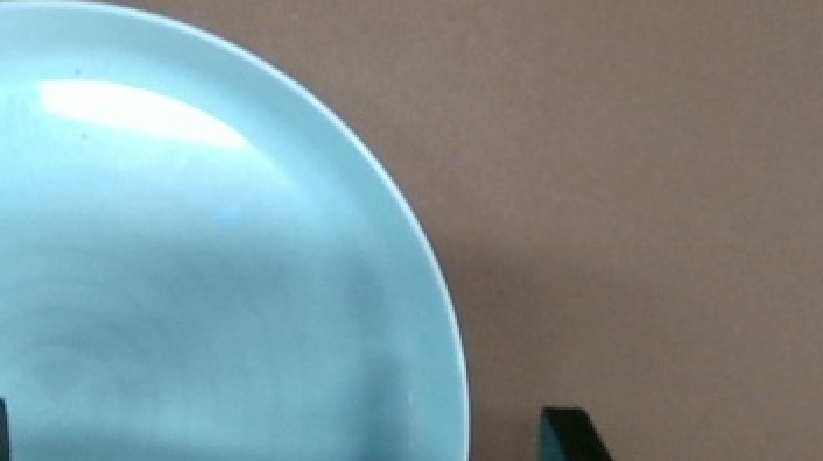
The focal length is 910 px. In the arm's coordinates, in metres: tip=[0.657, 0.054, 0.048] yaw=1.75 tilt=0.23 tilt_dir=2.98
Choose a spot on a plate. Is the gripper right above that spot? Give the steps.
Plate: pixel (73, 213)
Going straight down, the gripper lands at: (278, 377)
Gap right in the picture: about -0.047 m
Gap up in the picture: about 0.039 m
Picture right, in the arm's axes = (cos(yaw), sin(yaw)) = (cos(1.75), sin(1.75)) = (-0.178, 0.984)
Picture up, in the arm's axes = (-sin(yaw), cos(yaw)) = (-0.984, -0.178)
Move = gap right * picture right + gap up * picture up = -0.047 * (-0.178, 0.984) + 0.039 * (-0.984, -0.178) = (-0.030, -0.053) m
New position = tip + move = (0.657, 0.054) + (-0.030, -0.053) = (0.627, 0.001) m
Length of the move = sqrt((-0.030)^2 + (-0.053)^2) = 0.061 m
Lined up (within 0.02 m)? 0.061 >= 0.02, so no
